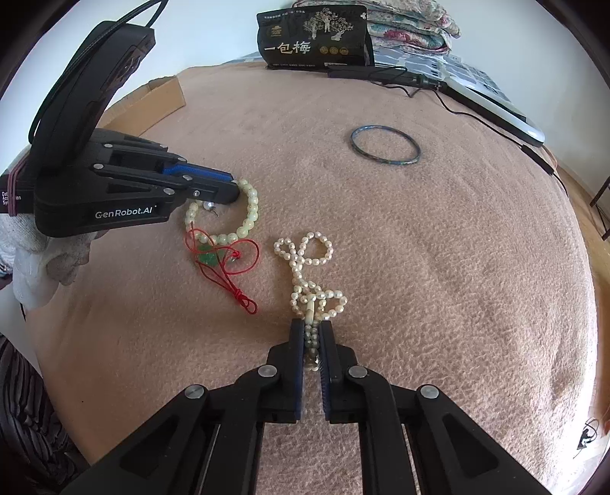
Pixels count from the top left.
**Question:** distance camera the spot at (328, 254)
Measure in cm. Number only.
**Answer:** 14.1

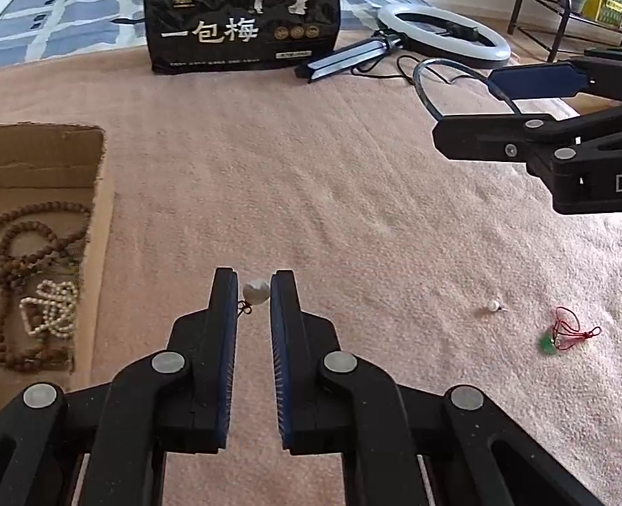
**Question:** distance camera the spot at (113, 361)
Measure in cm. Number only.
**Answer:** 22.7

